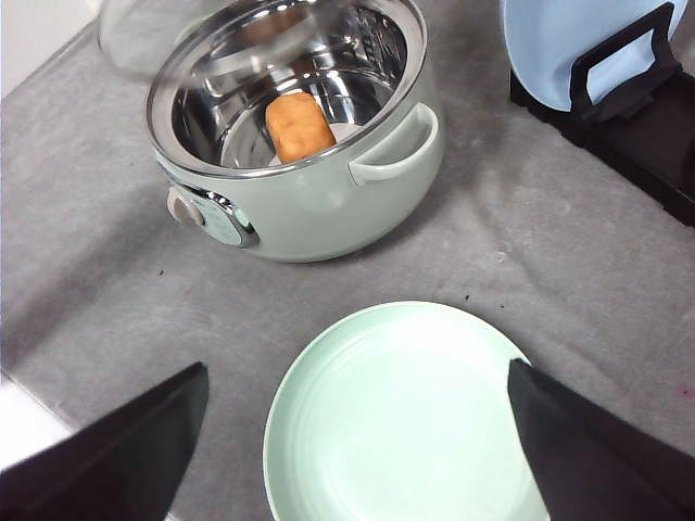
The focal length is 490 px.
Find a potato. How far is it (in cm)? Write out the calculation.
Location: (301, 124)
Opposite edges: (271, 136), (322, 113)
Size in the image = sqrt((322 - 271)^2 + (136 - 113)^2) = 56 px
Actual size: about 4.8 cm
Depth = focal length * actual size / size in the image = 490 * 4.8 / 56 = 42.0 cm
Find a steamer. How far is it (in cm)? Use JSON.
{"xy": [358, 195], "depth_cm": 36.6}
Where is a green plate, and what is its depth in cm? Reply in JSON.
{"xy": [402, 417], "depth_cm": 35.7}
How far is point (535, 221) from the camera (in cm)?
42.2
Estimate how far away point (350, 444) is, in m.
0.355
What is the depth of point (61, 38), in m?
0.785
